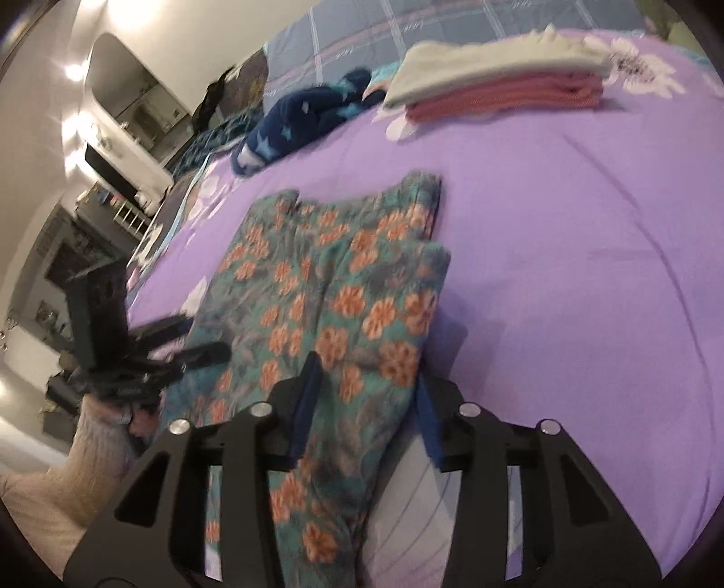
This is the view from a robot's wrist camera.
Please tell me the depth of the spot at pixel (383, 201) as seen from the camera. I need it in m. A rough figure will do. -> Around 0.19 meters
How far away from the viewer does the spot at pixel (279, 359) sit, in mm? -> Around 153 millimeters
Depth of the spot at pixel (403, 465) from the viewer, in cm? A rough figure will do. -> Around 9 centimeters
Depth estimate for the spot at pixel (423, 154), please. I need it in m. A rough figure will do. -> Around 0.20 meters
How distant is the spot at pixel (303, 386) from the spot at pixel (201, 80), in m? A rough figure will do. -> Around 2.01 meters
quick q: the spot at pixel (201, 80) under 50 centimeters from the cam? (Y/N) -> N
